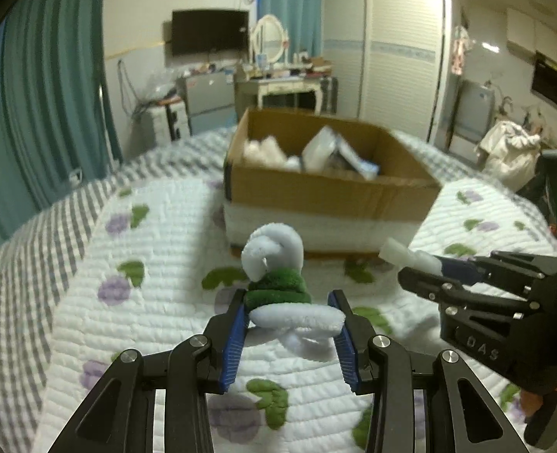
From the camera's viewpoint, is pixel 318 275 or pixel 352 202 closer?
pixel 352 202

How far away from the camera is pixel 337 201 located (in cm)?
19.7

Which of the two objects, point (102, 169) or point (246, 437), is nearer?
point (246, 437)

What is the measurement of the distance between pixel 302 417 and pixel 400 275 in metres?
0.132

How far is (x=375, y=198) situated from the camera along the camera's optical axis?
19.8cm

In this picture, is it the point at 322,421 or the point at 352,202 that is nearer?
the point at 322,421

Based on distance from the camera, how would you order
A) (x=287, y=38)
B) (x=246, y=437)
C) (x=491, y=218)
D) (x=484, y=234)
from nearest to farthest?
1. (x=246, y=437)
2. (x=484, y=234)
3. (x=491, y=218)
4. (x=287, y=38)

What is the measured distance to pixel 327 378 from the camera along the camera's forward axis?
0.518ft

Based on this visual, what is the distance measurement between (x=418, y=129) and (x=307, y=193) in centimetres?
228.4

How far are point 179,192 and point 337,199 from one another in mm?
228

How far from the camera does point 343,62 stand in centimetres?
209.1

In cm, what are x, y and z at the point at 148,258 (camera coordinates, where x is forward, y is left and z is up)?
(23.7, 14.6, -3.4)

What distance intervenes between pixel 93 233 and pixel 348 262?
340 millimetres

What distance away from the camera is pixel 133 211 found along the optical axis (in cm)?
28.9

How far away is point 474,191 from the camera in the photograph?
1.193ft

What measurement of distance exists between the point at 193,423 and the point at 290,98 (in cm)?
260.3

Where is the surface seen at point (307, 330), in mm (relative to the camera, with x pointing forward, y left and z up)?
(88, -11, -41)

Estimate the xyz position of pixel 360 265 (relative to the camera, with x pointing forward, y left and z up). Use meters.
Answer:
(0.256, -0.092, -0.044)

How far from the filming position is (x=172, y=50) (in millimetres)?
1366

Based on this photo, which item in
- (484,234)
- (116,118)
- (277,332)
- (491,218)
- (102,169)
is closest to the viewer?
(277,332)

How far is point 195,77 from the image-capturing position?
1.366 metres

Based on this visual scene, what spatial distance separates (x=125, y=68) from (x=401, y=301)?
82.52 inches

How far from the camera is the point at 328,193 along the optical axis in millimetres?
192
